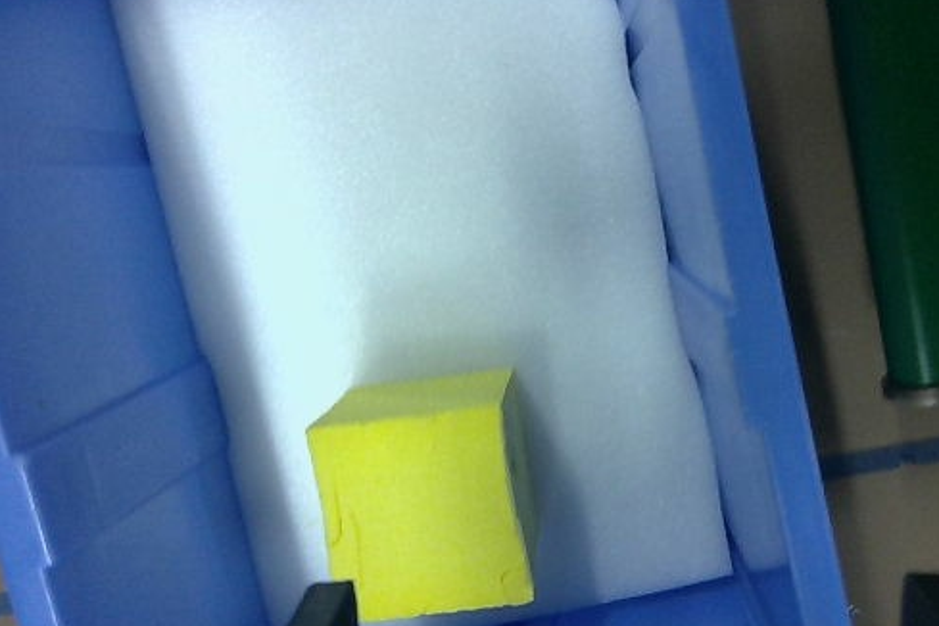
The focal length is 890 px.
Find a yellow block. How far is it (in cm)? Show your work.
Pixel: (425, 494)
Edge pixels: (323, 510), (515, 487)
Size in the image = √((515 - 323)² + (510 - 487)²) = 193 px
True size ≈ 5.7 cm
Distance from the camera = focal length · true size / size in the image = 890 · 5.7 / 193 = 26.3 cm
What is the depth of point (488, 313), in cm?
31.6
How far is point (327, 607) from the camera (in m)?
0.130
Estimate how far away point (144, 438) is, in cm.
27.1
